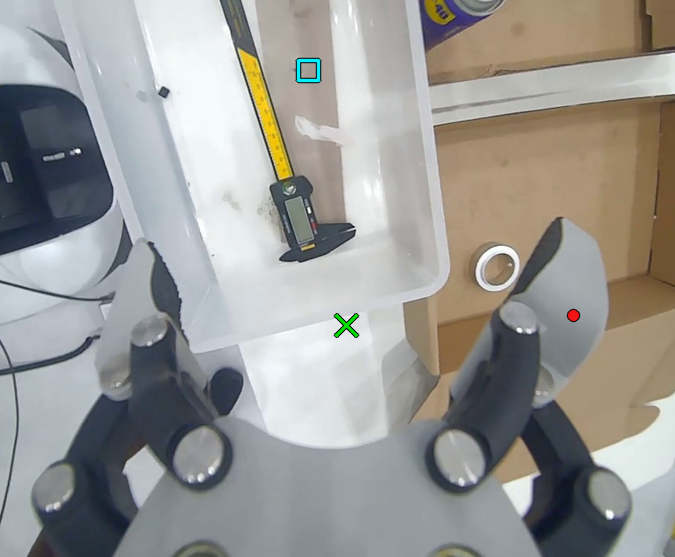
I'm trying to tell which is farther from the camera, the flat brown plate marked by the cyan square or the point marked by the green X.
the point marked by the green X

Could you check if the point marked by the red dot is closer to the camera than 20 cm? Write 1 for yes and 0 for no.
1

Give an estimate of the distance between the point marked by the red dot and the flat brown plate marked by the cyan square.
26.4 cm

